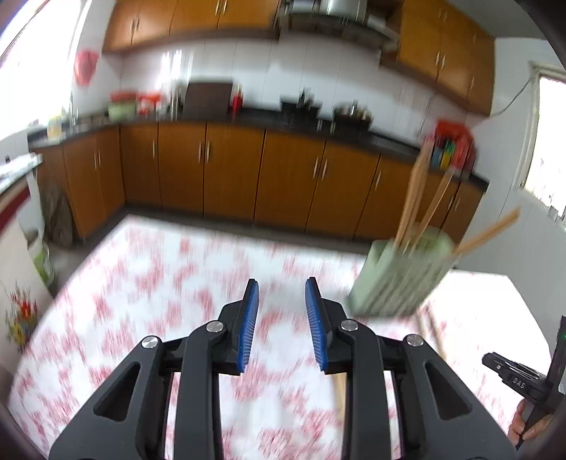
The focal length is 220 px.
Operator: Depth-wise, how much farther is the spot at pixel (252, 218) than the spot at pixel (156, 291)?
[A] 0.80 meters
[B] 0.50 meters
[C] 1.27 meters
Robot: C
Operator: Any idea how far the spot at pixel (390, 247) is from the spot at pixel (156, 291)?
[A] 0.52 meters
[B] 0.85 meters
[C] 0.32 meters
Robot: C
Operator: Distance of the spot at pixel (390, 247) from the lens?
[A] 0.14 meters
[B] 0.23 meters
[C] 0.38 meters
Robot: B
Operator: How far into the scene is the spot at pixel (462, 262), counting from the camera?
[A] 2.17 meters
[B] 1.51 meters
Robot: B
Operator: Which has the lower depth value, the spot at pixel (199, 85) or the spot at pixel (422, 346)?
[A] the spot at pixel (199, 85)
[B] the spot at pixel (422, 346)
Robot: B
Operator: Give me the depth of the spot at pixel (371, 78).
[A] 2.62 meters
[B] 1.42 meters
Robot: B
